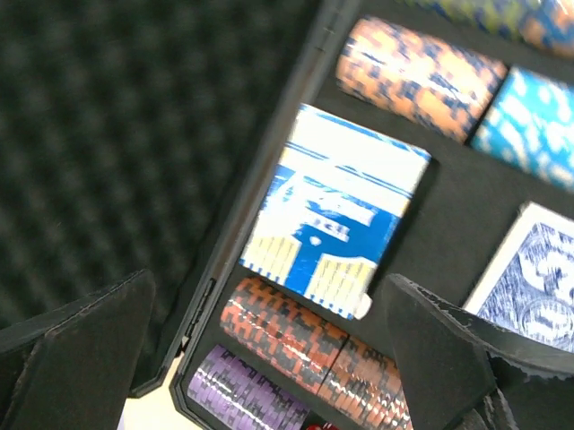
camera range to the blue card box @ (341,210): 19.3 cm
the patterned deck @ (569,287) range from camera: 17.1 cm
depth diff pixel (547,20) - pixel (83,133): -3.2 cm
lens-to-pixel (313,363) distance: 20.2 cm
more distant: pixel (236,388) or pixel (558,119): pixel (236,388)
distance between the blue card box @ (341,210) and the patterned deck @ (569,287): 10.7 cm
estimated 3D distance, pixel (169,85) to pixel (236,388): 17.4 cm
